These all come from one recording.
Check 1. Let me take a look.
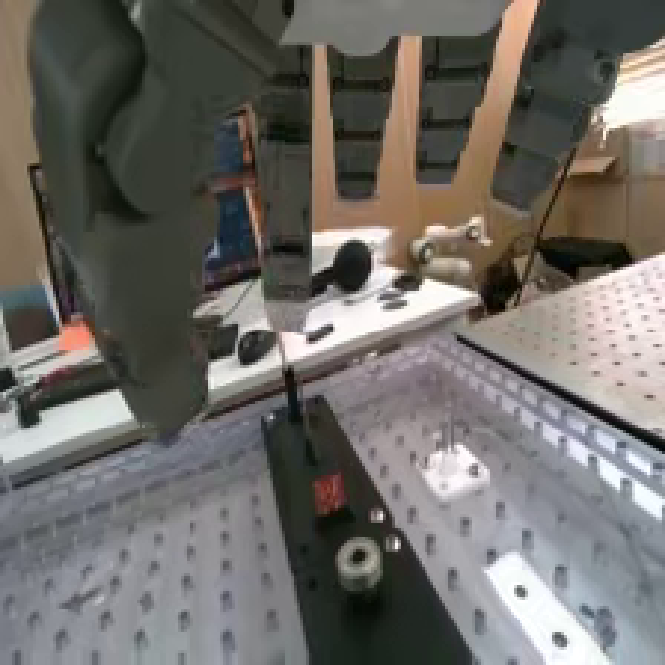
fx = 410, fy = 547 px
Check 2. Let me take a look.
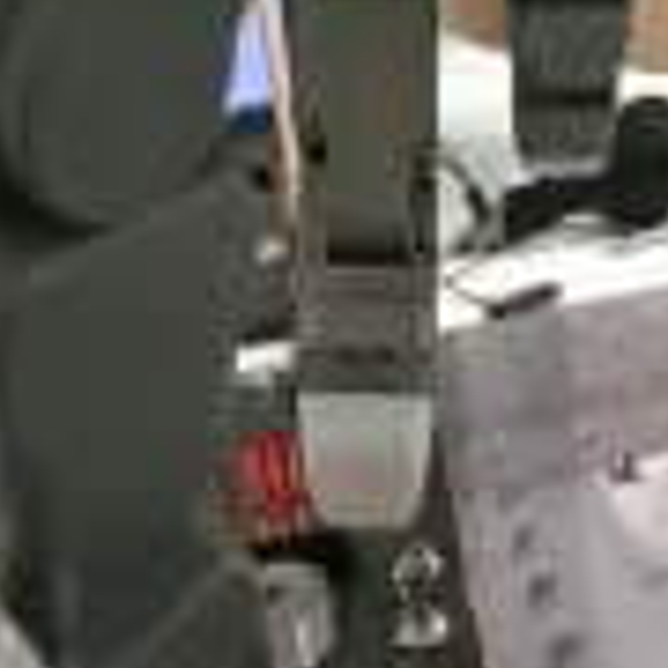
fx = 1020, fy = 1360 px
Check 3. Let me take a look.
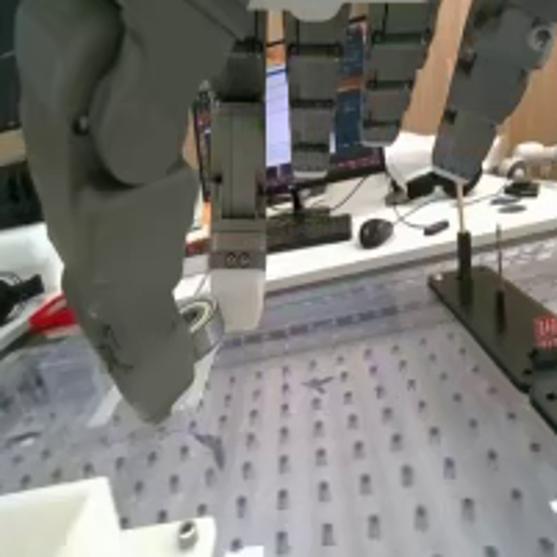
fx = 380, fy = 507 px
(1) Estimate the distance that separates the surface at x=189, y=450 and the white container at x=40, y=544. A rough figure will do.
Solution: 123 millimetres
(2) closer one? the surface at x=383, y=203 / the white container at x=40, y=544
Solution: the white container at x=40, y=544
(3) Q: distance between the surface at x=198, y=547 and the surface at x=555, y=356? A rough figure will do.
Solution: 253 millimetres
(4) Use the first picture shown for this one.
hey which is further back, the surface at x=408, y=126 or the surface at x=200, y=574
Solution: the surface at x=408, y=126
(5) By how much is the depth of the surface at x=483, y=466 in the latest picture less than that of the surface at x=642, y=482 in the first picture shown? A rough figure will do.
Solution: 37 millimetres
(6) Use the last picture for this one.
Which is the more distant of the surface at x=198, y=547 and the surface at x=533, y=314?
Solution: the surface at x=533, y=314
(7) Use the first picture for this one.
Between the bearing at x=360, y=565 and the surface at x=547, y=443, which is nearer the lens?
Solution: the bearing at x=360, y=565
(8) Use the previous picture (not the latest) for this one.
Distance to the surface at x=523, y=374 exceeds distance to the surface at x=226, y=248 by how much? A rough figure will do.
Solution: 257 millimetres
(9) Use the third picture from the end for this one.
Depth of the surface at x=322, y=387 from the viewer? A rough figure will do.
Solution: 463 millimetres
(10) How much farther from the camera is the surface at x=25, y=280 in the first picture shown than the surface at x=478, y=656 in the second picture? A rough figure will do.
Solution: 2150 millimetres
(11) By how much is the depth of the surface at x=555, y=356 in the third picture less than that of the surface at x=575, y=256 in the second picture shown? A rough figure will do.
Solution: 668 millimetres
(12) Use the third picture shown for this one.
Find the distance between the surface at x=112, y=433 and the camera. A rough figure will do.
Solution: 312 millimetres
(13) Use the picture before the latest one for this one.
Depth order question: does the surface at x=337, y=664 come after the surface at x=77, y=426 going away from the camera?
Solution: yes
